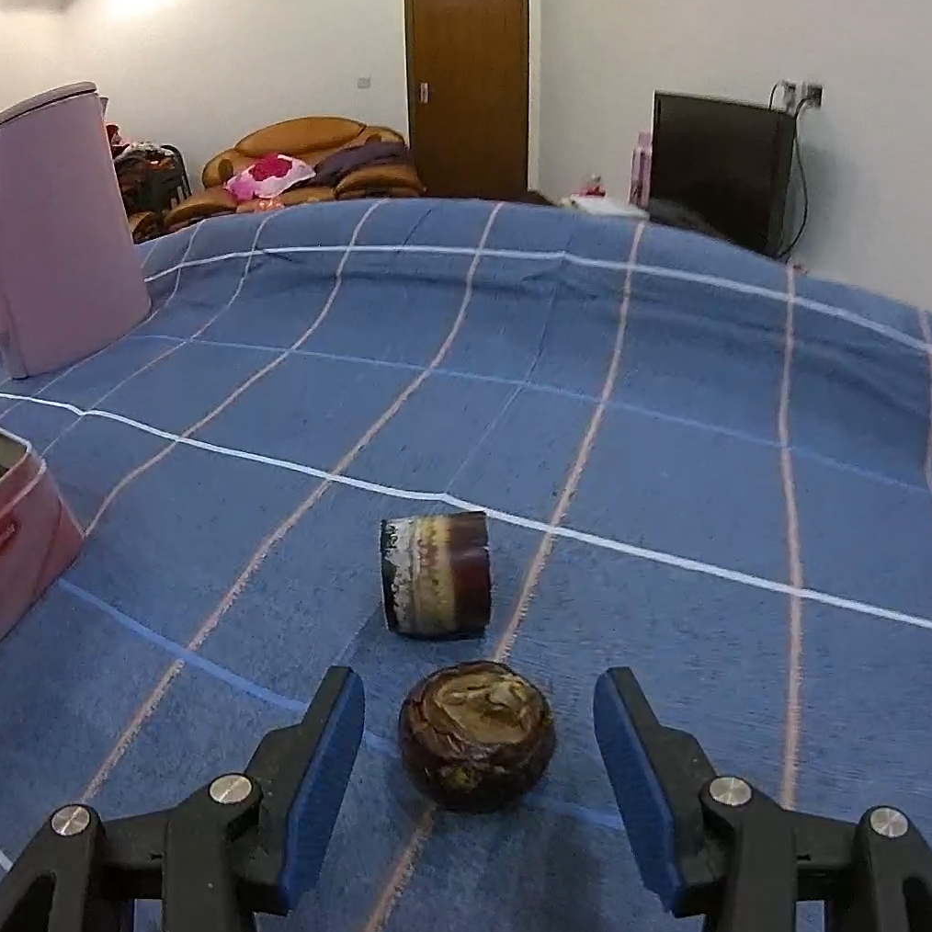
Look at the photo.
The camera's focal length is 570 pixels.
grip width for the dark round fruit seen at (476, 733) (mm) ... 36
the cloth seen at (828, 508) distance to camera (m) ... 0.202
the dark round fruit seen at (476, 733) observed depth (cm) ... 12.0
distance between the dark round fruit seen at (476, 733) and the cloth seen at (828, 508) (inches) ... 6.9
